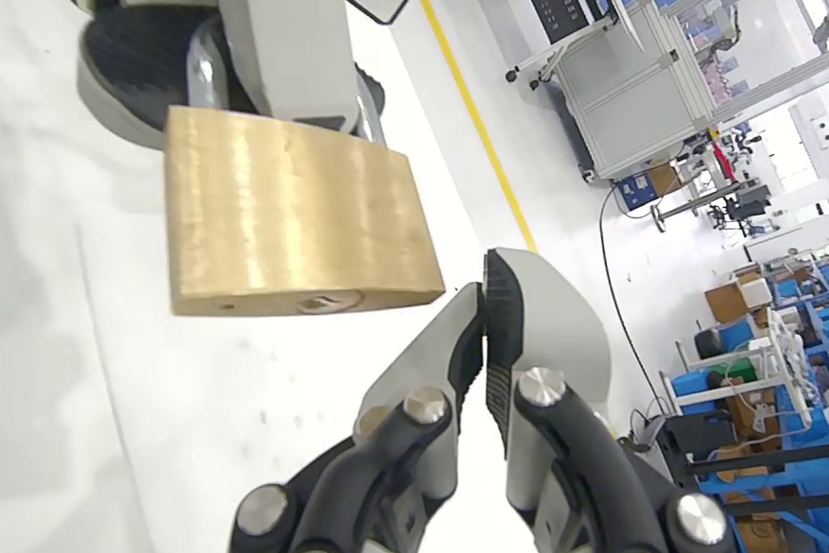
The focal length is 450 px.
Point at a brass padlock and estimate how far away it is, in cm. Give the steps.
Location: (294, 230)
Edge pixels: (165, 211), (423, 211)
Size in the image = 423 - 165 = 258 px
True size ≈ 4.3 cm
Distance = focal length × true size / size in the image = 450 × 4.3 / 258 = 7.5 cm
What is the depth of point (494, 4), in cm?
310.0
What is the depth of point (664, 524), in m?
0.067
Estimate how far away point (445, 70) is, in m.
2.268
